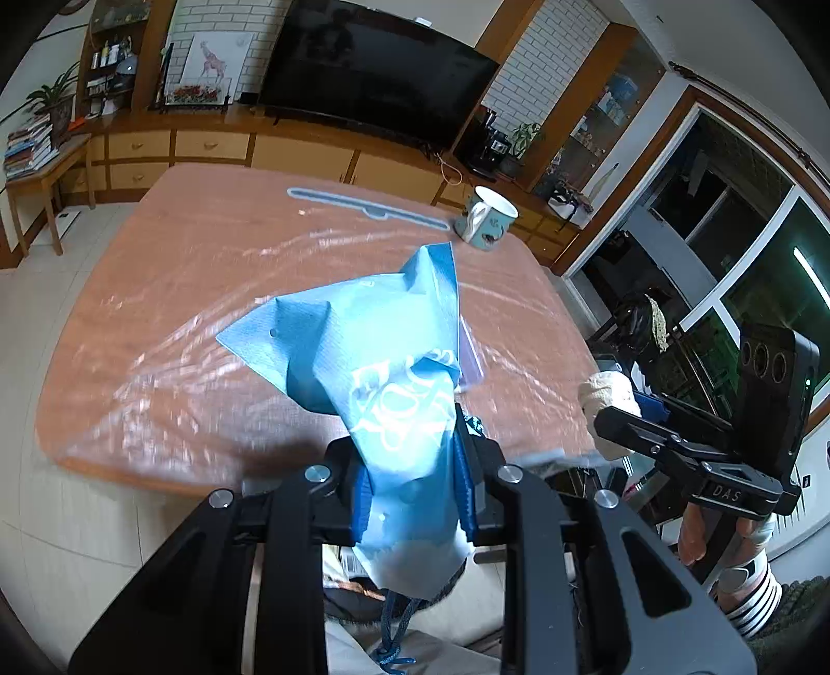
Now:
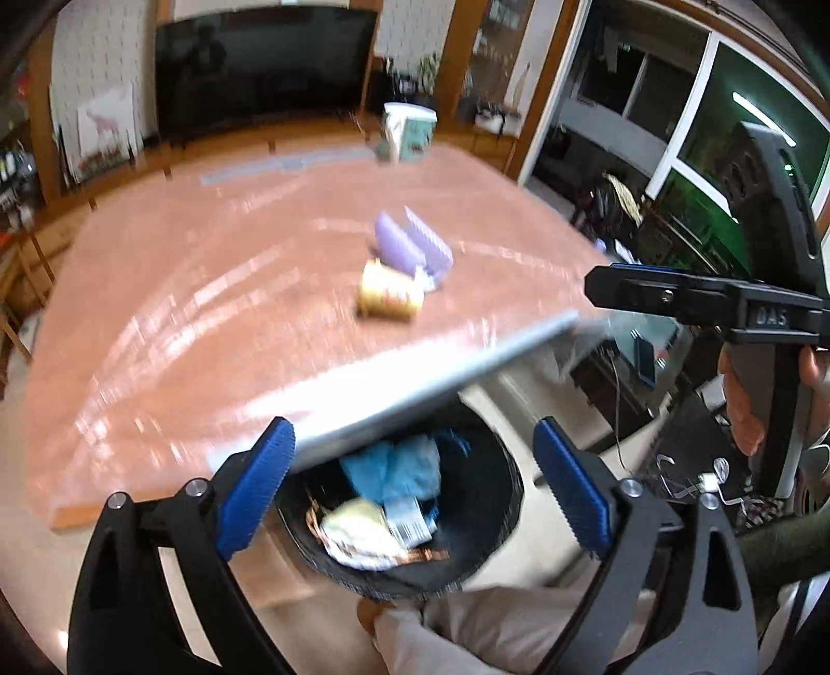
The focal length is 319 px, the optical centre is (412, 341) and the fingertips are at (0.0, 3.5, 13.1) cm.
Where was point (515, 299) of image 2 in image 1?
[520, 423]
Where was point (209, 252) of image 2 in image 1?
[279, 277]
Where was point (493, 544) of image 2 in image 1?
[423, 601]
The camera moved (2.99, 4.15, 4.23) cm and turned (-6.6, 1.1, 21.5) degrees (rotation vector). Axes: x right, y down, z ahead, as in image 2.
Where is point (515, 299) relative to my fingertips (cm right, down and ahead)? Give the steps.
Same point in image 1: (520, 423)
Lens distortion: too large to triangulate
Estimated depth ≈ 28.4 cm
Right of the camera ≈ 9.6 cm
Down from the camera ≈ -3.9 cm
From the fingertips = (right, down, depth) - fingertips = (9.6, -3.9, 28.4) - (0.0, 3.5, 13.1) = (9.6, -7.4, 15.3) cm
If I closed now, would that point be between the fingertips? no
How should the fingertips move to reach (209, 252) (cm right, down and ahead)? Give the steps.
Same point in image 1: (279, 277)
Lens distortion: too large to triangulate
Estimated depth ≈ 24.6 cm
Right of the camera ≈ -18.9 cm
Down from the camera ≈ -8.3 cm
From the fingertips = (right, down, depth) - fingertips = (-18.9, -8.3, 24.6) - (0.0, 3.5, 13.1) = (-18.9, -11.8, 11.5) cm
If I closed now, would that point be between the fingertips? no
